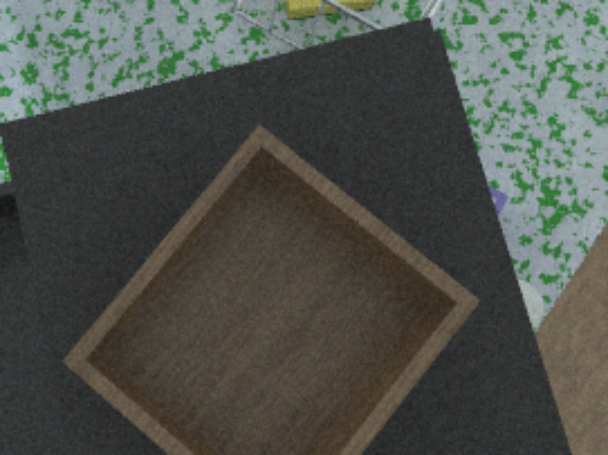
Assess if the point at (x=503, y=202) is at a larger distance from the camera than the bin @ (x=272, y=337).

Yes.

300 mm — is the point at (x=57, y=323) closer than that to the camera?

No.

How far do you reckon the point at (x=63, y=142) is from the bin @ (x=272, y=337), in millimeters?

156 mm.

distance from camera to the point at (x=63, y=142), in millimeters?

532 mm.

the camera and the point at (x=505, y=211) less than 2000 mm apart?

Yes.

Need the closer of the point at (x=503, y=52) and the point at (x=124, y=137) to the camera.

The point at (x=124, y=137).

